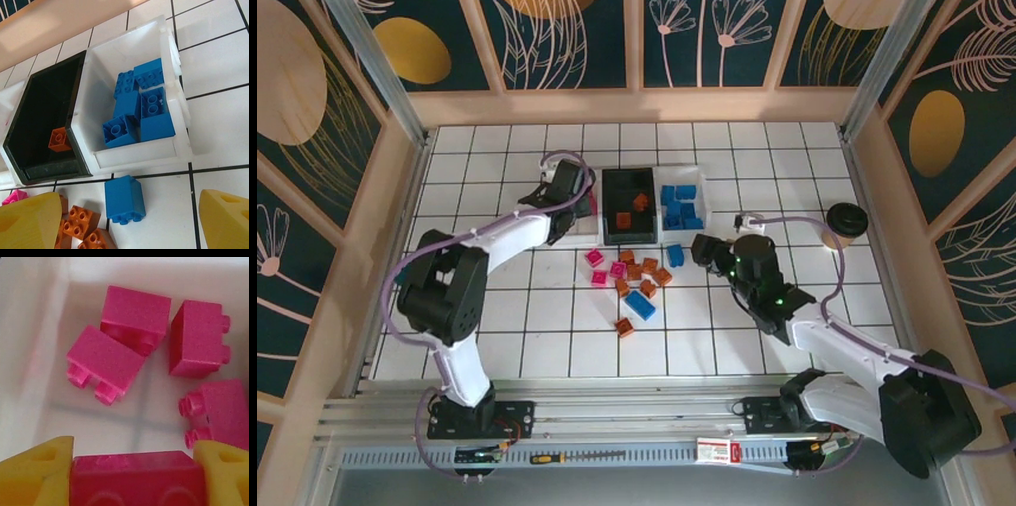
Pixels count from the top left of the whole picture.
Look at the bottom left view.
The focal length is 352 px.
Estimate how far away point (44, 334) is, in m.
0.139
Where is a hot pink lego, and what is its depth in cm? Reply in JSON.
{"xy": [137, 498], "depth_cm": 7.4}
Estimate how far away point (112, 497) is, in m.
0.073
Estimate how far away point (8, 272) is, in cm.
20.6
